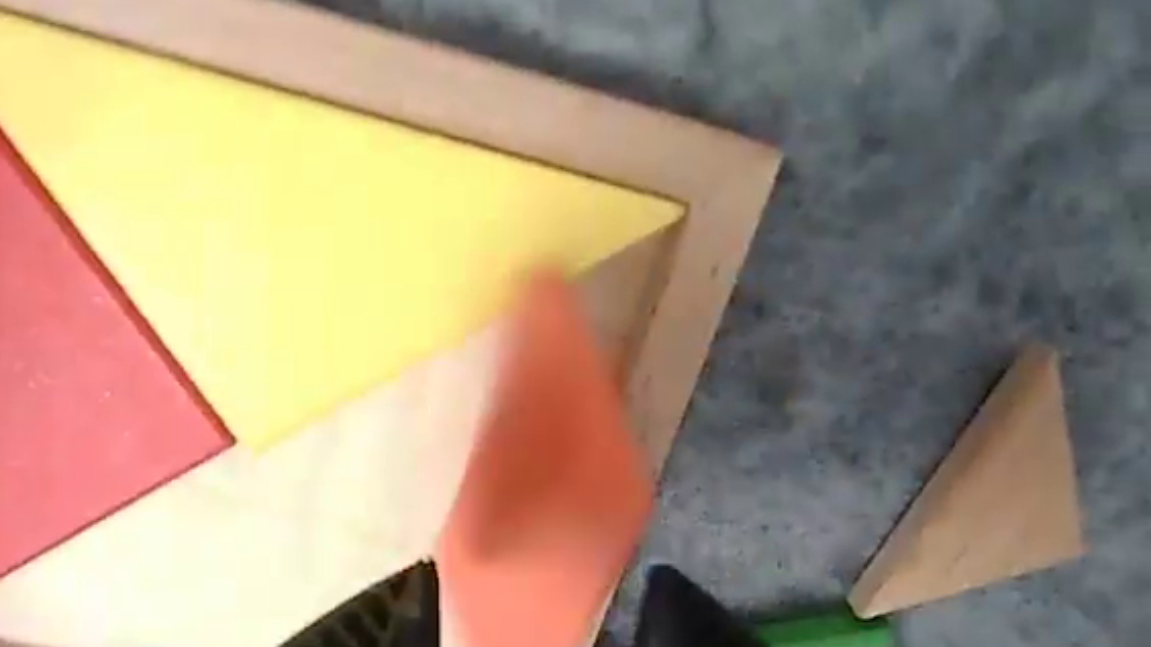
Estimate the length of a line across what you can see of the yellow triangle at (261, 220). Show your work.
Physical size ≈ 4.5 cm
Edges: (210, 402), (297, 96)
Size in pixels = √((297 - 210)² + (402 - 96)²) = 318 px
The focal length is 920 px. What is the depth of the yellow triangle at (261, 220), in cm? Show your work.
Depth = focal length · physical size / size in pixels = 920 · 4.5 / 318 = 13.0 cm
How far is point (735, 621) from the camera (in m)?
0.117
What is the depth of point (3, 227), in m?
0.124
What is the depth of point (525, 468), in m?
0.137
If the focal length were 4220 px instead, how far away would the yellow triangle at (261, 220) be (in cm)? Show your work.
Depth = focal length · physical size / size in pixels = 4220 · 4.5 / 318 = 59.7 cm
